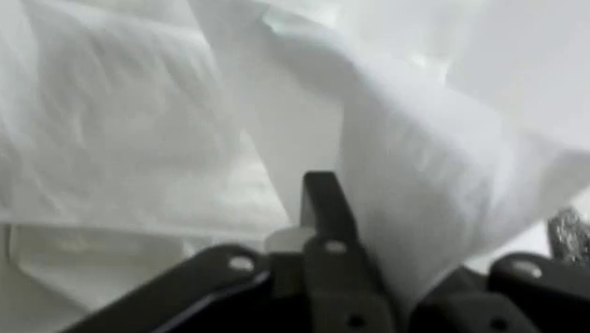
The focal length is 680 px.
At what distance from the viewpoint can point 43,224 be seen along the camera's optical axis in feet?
1.075

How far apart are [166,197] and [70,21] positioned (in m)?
0.106

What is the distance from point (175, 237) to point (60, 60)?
117 millimetres

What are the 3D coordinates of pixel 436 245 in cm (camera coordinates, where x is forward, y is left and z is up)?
(12.8, -2.5, -1.4)

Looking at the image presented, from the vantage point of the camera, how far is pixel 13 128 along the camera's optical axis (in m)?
0.302

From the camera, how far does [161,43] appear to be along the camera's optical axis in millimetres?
321

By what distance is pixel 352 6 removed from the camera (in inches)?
14.45

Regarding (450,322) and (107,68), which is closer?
(450,322)

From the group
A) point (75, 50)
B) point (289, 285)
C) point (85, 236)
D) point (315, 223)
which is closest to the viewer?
point (289, 285)

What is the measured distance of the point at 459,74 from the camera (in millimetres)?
427

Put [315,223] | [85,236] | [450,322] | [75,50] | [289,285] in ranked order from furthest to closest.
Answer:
[85,236] → [75,50] → [315,223] → [289,285] → [450,322]

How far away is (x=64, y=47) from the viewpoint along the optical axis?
300 mm

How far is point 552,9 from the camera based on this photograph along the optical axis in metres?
0.445

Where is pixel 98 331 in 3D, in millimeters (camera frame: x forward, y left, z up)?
(99, 29, -24)

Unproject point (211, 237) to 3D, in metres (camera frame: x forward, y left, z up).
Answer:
(0.377, 0.047, -0.039)

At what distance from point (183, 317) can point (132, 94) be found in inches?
9.29

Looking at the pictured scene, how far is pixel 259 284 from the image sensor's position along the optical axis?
11.9 cm

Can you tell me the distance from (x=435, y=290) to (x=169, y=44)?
0.238 meters

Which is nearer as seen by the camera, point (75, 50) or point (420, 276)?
point (420, 276)

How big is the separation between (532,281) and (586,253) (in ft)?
1.561

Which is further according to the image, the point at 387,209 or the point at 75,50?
the point at 75,50

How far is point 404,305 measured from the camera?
11.9 centimetres

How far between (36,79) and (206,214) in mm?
119
